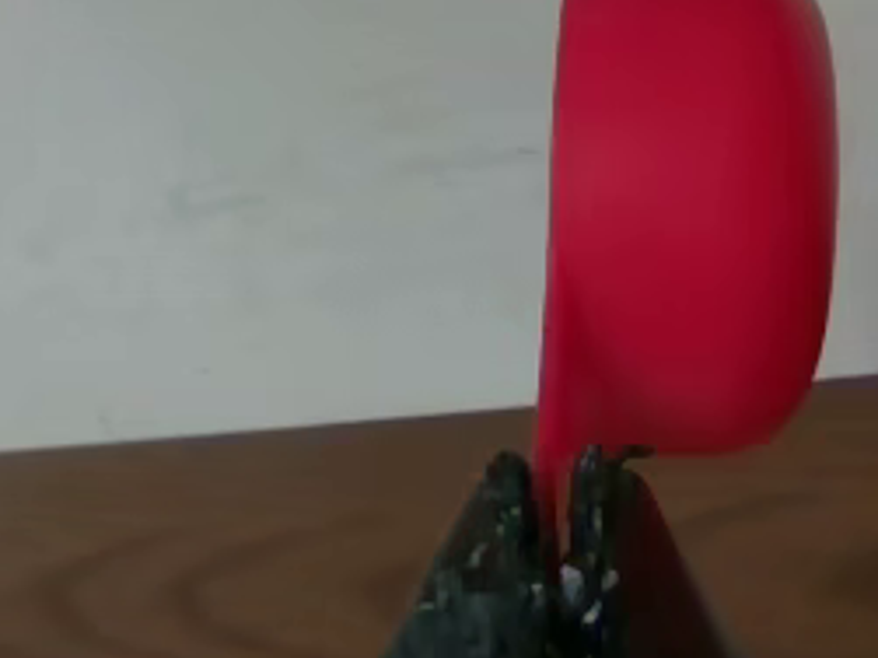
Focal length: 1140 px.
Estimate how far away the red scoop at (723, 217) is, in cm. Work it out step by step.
Actual size ≈ 2.5 cm
Edge pixels: (552, 208), (835, 223)
Apparent size = √((835 − 552)² + (223 − 208)²) = 283 px
Depth = focal length × actual size ÷ apparent size = 1140 × 2.5 ÷ 283 = 10.1 cm
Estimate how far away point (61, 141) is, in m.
0.556
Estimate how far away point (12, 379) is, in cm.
67.0
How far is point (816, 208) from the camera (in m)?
0.097
